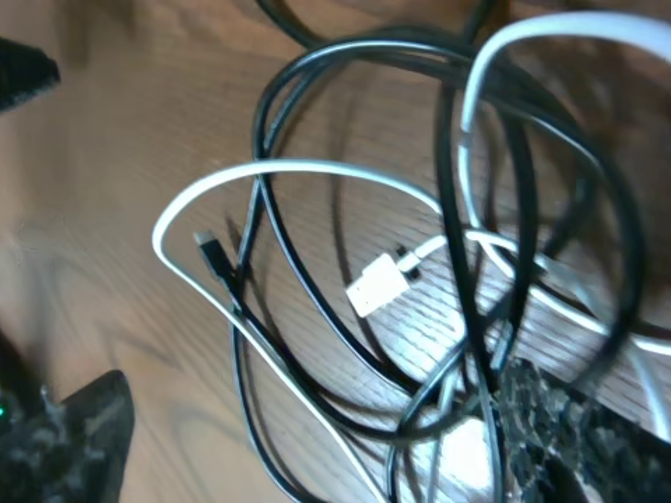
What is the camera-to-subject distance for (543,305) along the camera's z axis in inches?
5.16

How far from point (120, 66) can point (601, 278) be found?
0.27 meters

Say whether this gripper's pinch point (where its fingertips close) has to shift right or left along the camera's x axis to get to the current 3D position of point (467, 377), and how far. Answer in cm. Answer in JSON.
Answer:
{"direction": "right", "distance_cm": 4.9}

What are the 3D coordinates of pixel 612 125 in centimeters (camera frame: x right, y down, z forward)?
(6.8, -3.1, 11.5)

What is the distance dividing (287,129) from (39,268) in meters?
0.35

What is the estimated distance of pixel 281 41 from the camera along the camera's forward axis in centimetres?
17.9

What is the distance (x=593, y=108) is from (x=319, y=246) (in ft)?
0.33

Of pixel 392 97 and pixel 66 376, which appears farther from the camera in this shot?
pixel 66 376

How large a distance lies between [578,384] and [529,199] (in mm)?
52

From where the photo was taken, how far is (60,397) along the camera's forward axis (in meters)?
0.42

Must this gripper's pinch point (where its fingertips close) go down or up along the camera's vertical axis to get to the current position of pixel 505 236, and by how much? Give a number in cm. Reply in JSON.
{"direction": "up", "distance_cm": 3.9}

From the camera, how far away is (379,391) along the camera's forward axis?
172 mm

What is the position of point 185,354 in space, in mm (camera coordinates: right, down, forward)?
(-88, 60, 258)

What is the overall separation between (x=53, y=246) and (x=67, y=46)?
16.7 cm

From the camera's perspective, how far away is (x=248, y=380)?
0.733 ft

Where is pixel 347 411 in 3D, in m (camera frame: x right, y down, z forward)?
(0.005, 0.064, 0.183)

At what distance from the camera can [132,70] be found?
0.837 ft

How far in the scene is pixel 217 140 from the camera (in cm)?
21.2

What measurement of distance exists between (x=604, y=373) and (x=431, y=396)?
5.2cm

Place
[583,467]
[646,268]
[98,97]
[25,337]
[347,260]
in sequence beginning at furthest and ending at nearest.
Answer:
[25,337] > [98,97] > [347,260] > [646,268] > [583,467]

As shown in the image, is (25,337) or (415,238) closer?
(415,238)

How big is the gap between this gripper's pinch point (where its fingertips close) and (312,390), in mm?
103

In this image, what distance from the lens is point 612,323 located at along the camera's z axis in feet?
0.40

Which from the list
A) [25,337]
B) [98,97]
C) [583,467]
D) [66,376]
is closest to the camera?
[583,467]

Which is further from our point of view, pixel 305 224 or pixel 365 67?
pixel 305 224

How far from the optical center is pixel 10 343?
0.51m

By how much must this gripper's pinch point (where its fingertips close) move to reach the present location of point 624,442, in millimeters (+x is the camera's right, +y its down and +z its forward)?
(46, -9, -31)
